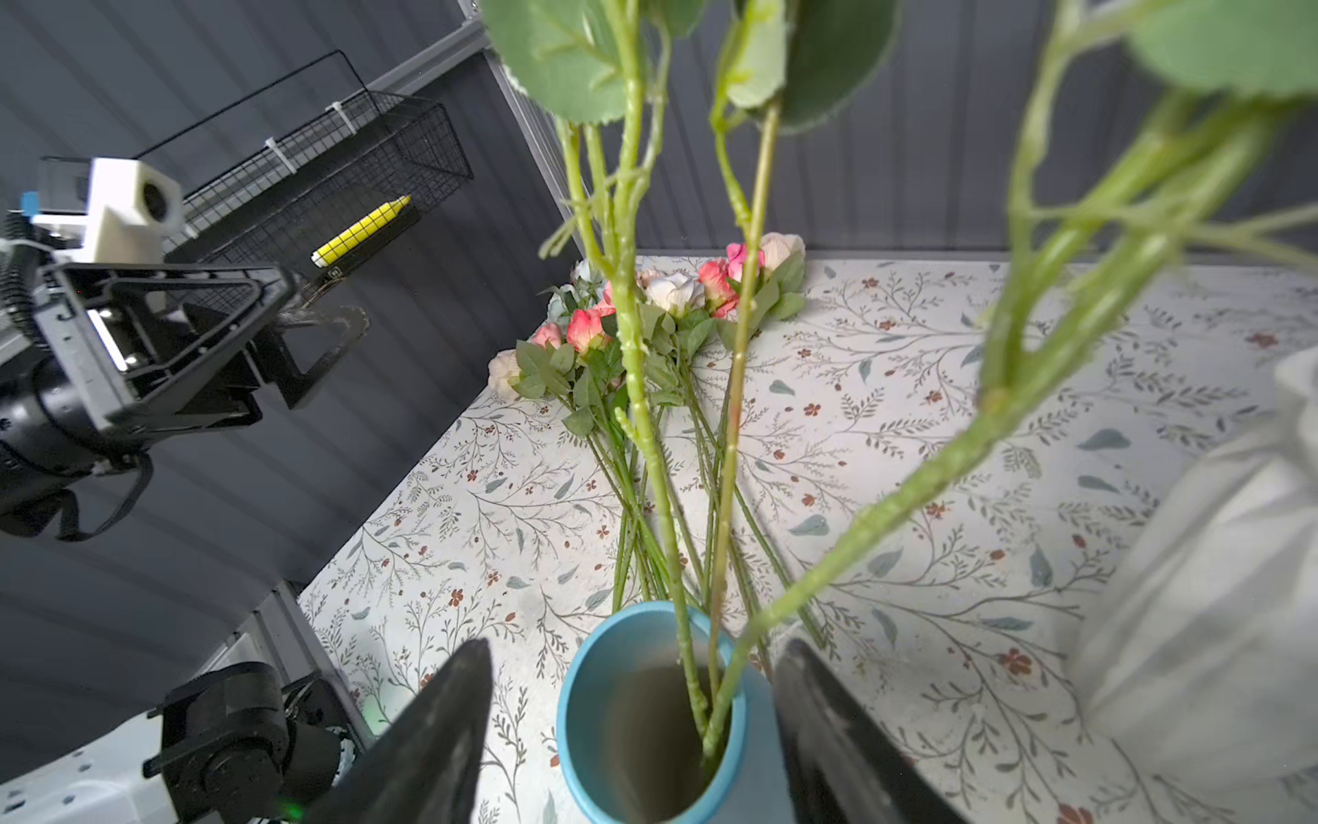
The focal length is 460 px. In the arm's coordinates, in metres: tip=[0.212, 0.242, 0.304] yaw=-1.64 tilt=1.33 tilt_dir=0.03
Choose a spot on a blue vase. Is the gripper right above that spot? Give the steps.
Blue vase: pixel (633, 642)
Going straight down, the gripper lands at: (725, 761)
Offset right in the image ≈ -0.034 m
Offset up in the image ≈ 0.044 m
Image right, in the arm's axes = (cos(yaw), sin(yaw)) = (cos(-1.64), sin(-1.64)) = (-0.069, -0.998)
Image up, in the arm's axes = (-sin(yaw), cos(yaw)) = (0.998, -0.069)
Move = offset right * image right + offset up * image up = -0.034 * (-0.069, -0.998) + 0.044 * (0.998, -0.069) = (0.046, 0.031) m
Goal = tip + move = (0.212, 0.242) + (0.046, 0.031) = (0.258, 0.273) m
Length of the move = sqrt(0.046^2 + 0.031^2) = 0.055 m
Lined up (within 0.02 m)? 0.055 >= 0.02, so no
